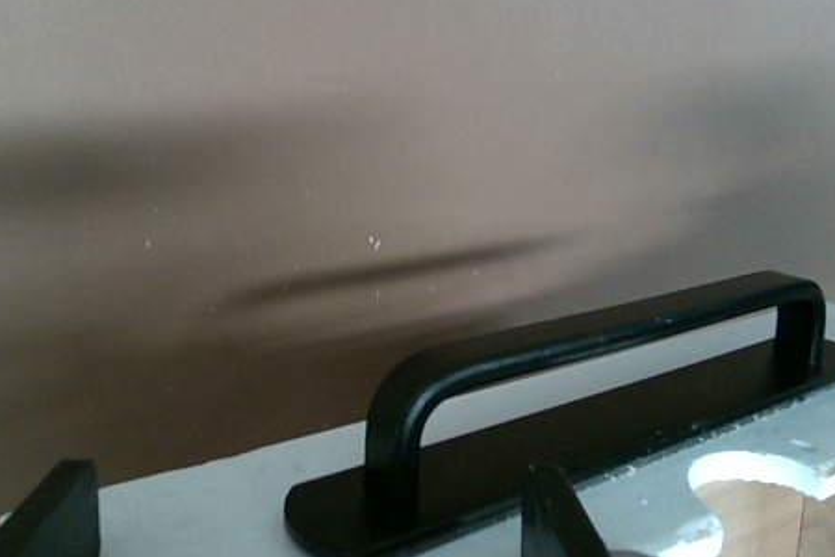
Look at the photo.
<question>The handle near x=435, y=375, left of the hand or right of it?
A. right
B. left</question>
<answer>A.</answer>
